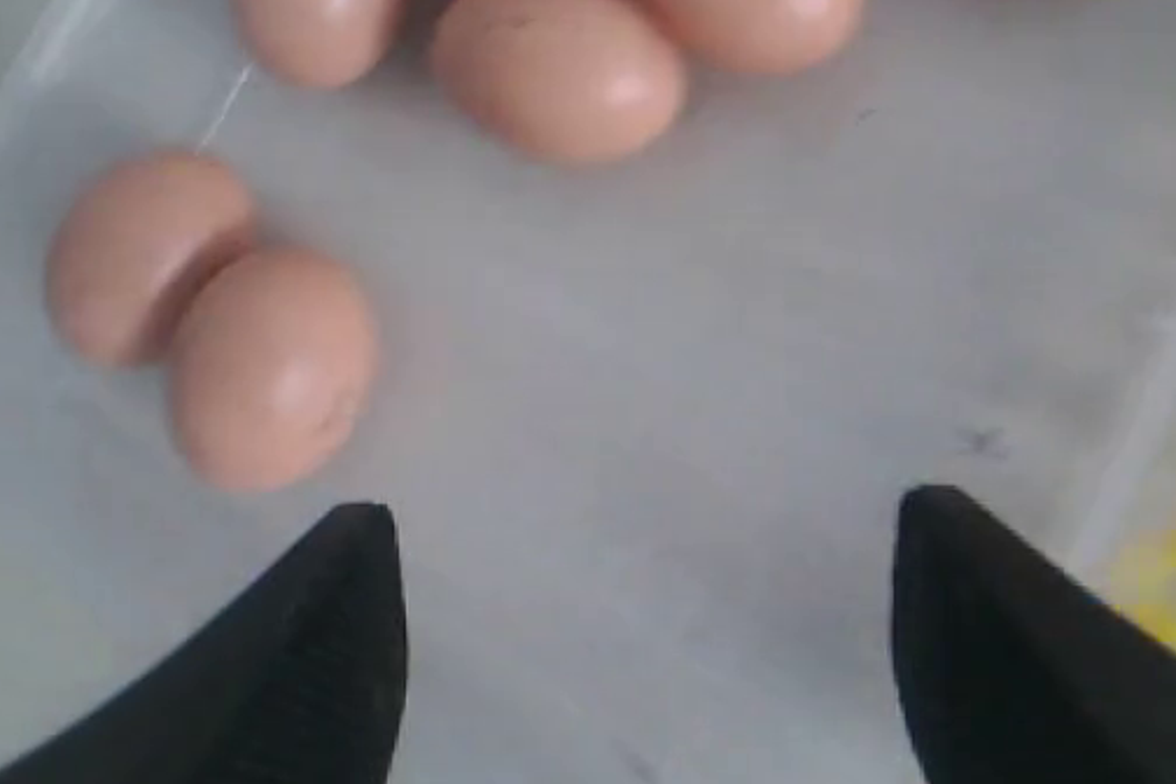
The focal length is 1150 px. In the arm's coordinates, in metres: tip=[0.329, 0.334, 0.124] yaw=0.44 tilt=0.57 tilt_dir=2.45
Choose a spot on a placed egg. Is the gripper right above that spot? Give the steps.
Placed egg: pixel (544, 54)
Going straight down, the gripper lands at: (790, 508)
Gap right in the picture: about -0.048 m
Gap up in the picture: about 0.095 m
Picture right, in the arm's axes = (cos(yaw), sin(yaw)) = (cos(0.44), sin(0.44)) = (0.905, 0.426)
Picture up, in the arm's axes = (-sin(yaw), cos(yaw)) = (-0.426, 0.905)
Move = gap right * picture right + gap up * picture up = -0.048 * (0.905, 0.426) + 0.095 * (-0.426, 0.905) = (-0.084, 0.066) m
New position = tip + move = (0.329, 0.334) + (-0.084, 0.066) = (0.245, 0.400) m
Length of the move = sqrt((-0.084)^2 + 0.066^2) = 0.107 m
Lined up (within 0.02 m)? 0.107 >= 0.02, so no
